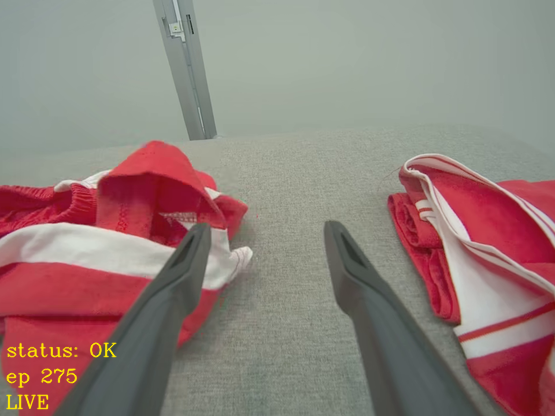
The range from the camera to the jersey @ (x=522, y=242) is 181 millimeters.
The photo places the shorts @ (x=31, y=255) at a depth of 150 millimeters.
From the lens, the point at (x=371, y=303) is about 75 millimeters away.
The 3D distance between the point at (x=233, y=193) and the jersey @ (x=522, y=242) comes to 214 millimeters.
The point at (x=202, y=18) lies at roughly 564 millimeters from the camera.
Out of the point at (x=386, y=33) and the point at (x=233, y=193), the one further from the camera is the point at (x=386, y=33).
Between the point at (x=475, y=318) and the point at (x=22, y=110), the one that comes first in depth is the point at (x=475, y=318).
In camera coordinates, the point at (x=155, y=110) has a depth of 659 millimeters.
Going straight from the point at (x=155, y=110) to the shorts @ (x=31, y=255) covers 592 millimeters.
